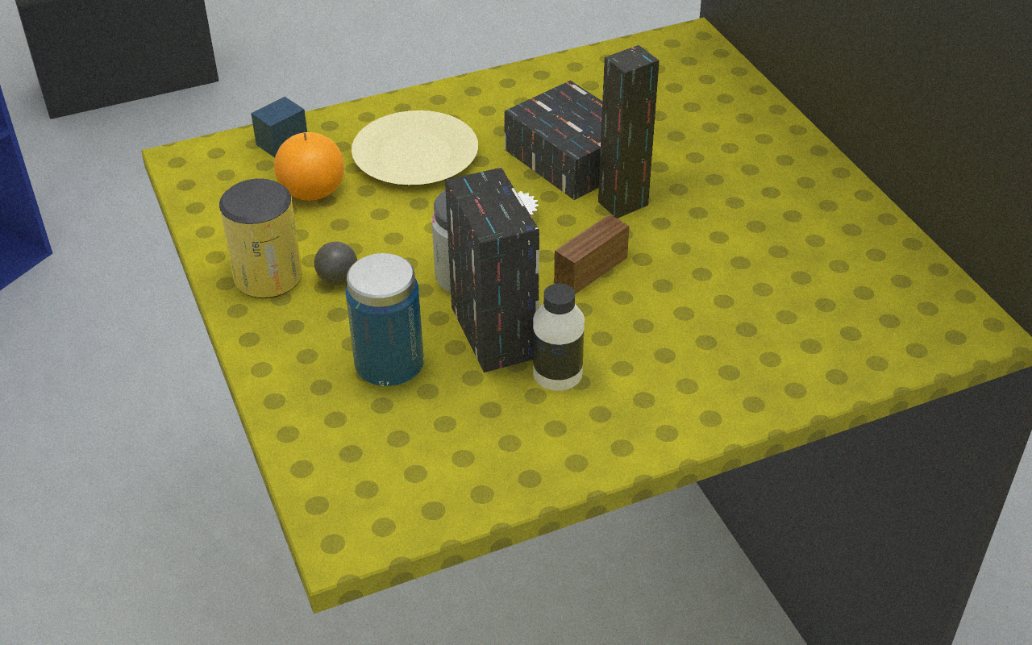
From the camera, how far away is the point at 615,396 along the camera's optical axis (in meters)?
1.34

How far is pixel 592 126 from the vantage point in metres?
1.58

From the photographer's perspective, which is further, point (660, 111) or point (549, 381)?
point (660, 111)

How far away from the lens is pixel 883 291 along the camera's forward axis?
1.45 metres

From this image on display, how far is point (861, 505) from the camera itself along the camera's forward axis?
1.83 meters

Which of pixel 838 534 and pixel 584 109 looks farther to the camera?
pixel 838 534

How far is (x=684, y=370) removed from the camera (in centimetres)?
136.8

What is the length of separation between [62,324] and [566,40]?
1.46m

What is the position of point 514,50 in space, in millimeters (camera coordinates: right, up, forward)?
(-3, 682, 3396)

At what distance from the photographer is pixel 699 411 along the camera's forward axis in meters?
1.33

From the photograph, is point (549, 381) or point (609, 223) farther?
point (609, 223)

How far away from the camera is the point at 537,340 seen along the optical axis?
51.85 inches

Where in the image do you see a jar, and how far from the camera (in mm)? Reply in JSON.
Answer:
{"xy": [384, 319], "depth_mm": 1285}

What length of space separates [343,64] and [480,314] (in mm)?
2164

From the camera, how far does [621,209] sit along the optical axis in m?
1.54

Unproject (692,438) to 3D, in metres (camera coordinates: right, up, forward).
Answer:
(0.169, -0.111, 1.301)

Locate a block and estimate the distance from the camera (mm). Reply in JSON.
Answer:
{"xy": [592, 253], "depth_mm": 1437}

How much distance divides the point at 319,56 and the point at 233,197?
205.9 centimetres

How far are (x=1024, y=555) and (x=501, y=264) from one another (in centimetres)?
136.3
